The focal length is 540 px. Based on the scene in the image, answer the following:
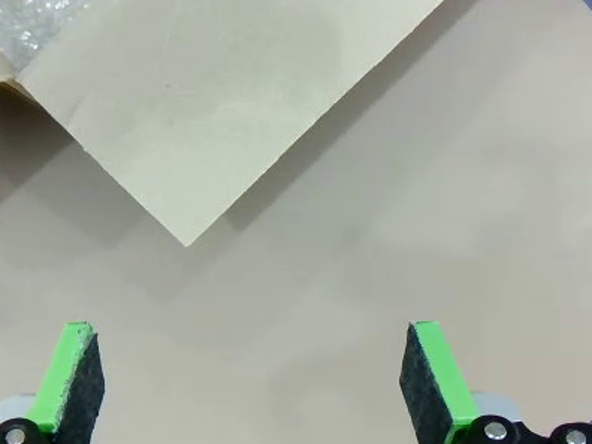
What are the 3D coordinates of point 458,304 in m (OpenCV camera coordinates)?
(0.115, 0.059, 0.369)

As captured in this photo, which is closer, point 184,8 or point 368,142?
point 184,8

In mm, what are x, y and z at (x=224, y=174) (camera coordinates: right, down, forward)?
(-40, -27, 300)

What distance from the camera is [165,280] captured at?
0.35 metres

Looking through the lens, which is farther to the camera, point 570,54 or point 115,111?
point 570,54

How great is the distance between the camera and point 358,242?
0.36 meters

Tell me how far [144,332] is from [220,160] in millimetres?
134

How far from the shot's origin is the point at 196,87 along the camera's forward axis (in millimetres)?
280

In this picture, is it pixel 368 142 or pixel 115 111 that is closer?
pixel 115 111

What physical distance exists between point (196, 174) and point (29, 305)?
16.2 cm

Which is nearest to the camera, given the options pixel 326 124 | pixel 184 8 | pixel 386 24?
pixel 184 8

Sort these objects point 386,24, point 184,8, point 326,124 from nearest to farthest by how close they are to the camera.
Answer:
point 184,8 → point 386,24 → point 326,124

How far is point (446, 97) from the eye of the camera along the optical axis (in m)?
0.37

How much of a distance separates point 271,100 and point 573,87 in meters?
0.25

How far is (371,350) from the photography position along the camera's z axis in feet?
1.19

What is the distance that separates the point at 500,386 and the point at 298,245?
185 mm

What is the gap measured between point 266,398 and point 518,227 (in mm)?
216

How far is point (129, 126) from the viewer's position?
0.897ft

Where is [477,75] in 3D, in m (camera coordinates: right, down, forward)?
(0.134, -0.106, 0.372)

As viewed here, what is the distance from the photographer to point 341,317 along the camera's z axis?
361 mm

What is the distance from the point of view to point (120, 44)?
258mm

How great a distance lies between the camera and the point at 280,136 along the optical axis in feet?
1.00

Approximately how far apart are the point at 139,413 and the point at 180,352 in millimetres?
54
